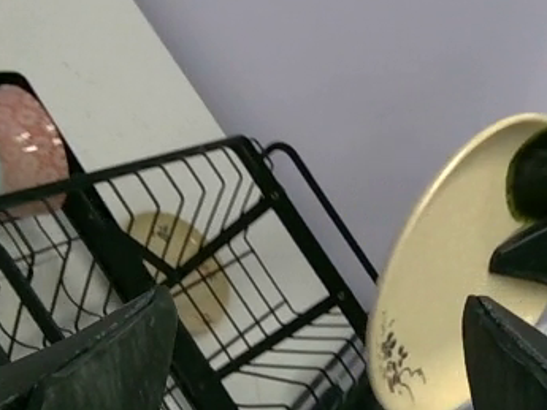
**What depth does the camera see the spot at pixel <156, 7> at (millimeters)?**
I'd say 1022 millimeters.

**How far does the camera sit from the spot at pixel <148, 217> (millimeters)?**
It's 732 millimeters away.

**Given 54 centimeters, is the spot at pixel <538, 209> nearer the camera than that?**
yep

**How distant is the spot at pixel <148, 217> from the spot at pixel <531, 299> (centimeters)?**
49.8 centimeters

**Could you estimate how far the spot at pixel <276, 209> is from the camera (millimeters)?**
Somewhere near 495 millimeters.

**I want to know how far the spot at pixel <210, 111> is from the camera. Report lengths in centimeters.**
Looks like 102.0 centimeters.

